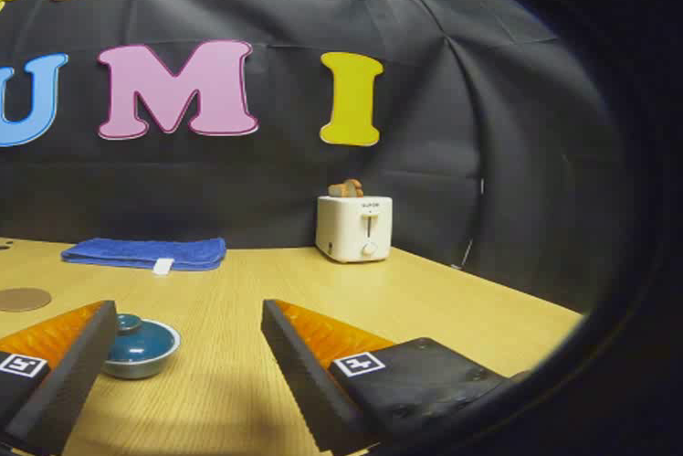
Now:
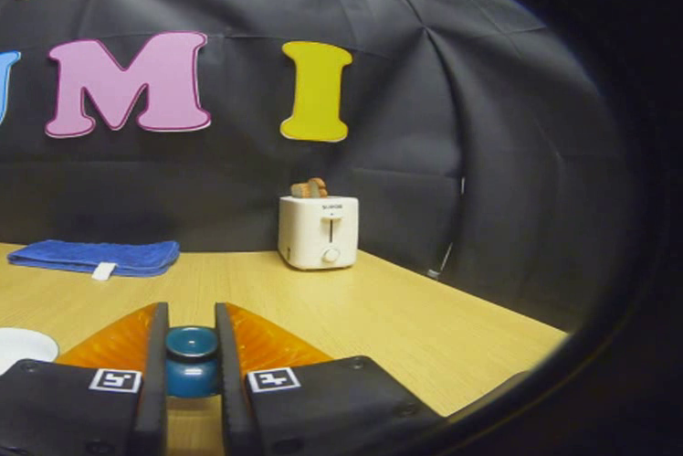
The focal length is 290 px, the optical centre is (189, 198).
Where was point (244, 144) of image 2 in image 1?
[286, 148]
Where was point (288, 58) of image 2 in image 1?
[326, 68]
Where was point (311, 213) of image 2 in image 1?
[352, 211]
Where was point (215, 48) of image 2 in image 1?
[259, 57]
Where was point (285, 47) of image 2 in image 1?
[323, 57]
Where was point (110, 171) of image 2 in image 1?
[161, 172]
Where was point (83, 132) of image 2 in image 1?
[136, 135]
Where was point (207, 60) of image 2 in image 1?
[253, 68]
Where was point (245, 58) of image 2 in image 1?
[286, 67]
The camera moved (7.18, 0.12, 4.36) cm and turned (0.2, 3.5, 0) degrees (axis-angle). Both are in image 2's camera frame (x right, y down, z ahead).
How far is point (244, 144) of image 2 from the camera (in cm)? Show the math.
In image 1: (286, 148)
Lens distortion: too large to triangulate
Depth by eye ≈ 62.2 cm
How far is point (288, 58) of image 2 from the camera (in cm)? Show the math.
In image 1: (326, 68)
Lens distortion: too large to triangulate
Depth by eye ≈ 56.5 cm
